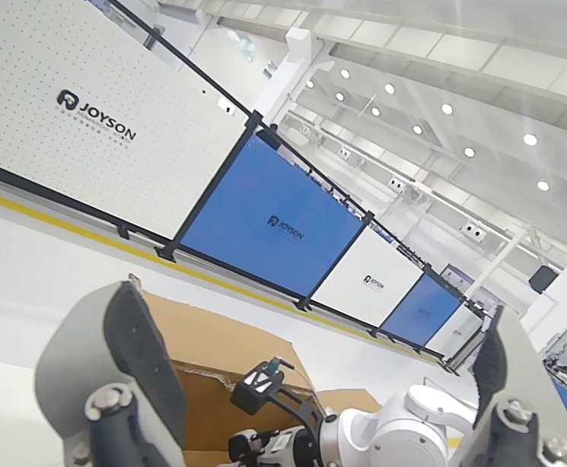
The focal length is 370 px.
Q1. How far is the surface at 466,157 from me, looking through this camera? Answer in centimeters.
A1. About 1002.6 centimeters from the camera.

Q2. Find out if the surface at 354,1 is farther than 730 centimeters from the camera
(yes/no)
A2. Yes.

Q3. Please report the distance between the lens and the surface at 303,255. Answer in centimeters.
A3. I'd say 330.0 centimeters.

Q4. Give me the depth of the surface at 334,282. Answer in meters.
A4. It's 3.655 meters away.

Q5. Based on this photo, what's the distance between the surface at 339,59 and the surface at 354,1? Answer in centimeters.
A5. That's roughly 169.8 centimeters.

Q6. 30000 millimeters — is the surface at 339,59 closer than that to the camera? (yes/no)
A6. Yes.

